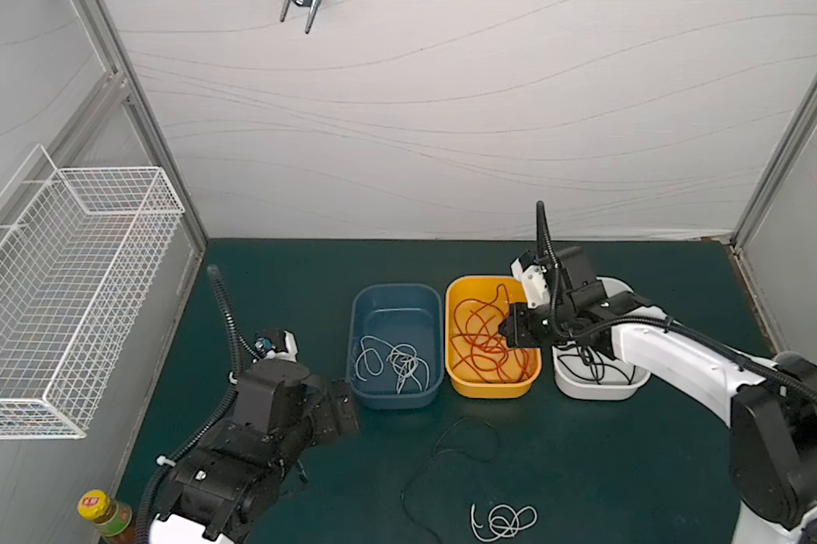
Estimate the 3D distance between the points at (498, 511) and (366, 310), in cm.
43.0
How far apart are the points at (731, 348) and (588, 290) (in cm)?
20.2
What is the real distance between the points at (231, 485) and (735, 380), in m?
0.465
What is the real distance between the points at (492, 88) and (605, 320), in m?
0.516
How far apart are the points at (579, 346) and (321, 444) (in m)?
0.330
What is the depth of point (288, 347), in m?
0.677
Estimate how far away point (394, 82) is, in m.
0.968
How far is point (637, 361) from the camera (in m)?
0.637
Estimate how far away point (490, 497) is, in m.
0.882
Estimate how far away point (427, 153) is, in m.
1.098
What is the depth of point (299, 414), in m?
0.563
